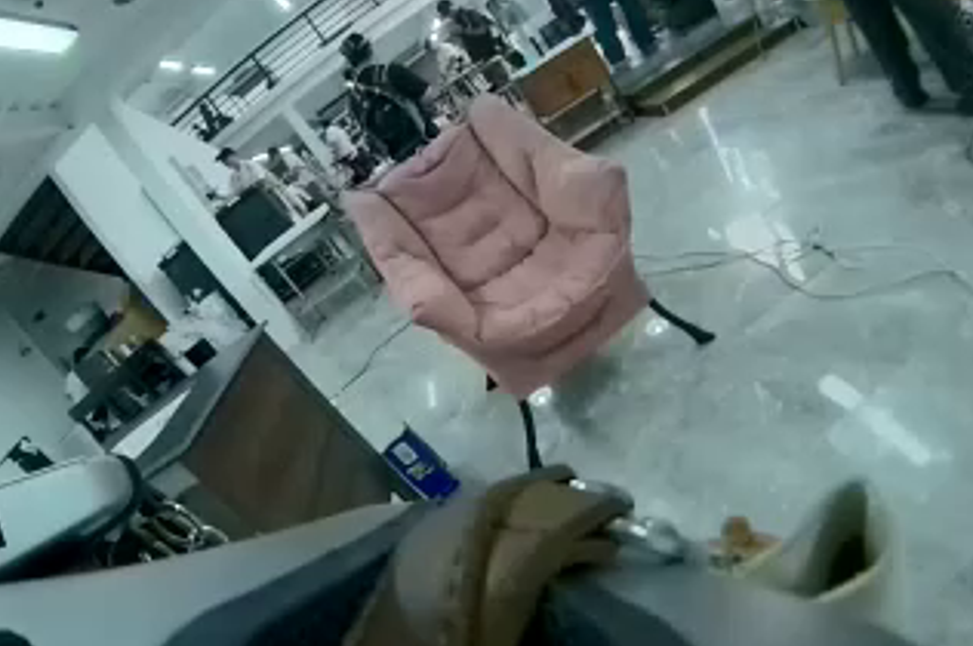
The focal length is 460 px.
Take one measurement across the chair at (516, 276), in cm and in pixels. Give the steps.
Actual span ≈ 52.8 cm
Edge pixels: (438, 334), (627, 196)
Span in pixels = sqrt((627 - 438)^2 + (334 - 196)^2) = 234 px
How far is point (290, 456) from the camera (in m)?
0.916
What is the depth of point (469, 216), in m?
1.448
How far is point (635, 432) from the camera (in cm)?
109.7
